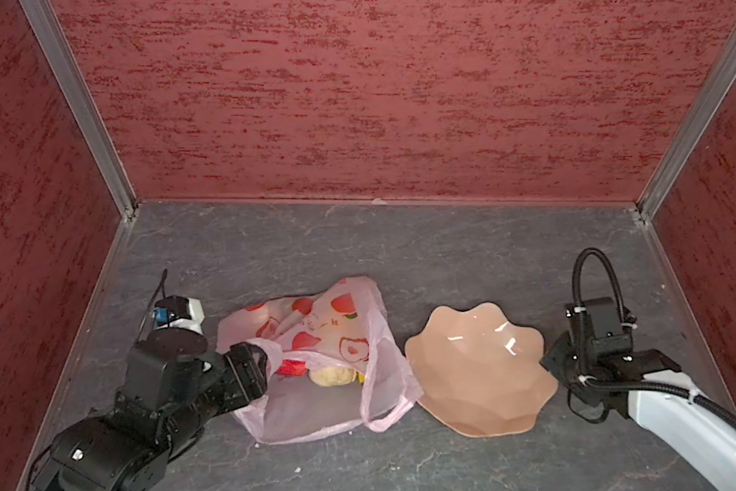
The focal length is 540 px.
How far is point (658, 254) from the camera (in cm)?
122.0
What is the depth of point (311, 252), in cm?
115.1
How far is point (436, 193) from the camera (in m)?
1.259
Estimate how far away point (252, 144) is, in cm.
115.1
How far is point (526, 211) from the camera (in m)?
1.231
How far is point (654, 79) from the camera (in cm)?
103.2
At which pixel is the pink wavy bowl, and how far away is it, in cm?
(479, 371), 97.3 cm
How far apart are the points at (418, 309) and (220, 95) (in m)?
0.564
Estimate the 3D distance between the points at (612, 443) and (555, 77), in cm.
65.5
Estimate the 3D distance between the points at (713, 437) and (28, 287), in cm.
98.3
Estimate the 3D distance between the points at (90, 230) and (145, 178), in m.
0.174
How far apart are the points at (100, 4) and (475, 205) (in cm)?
83.7
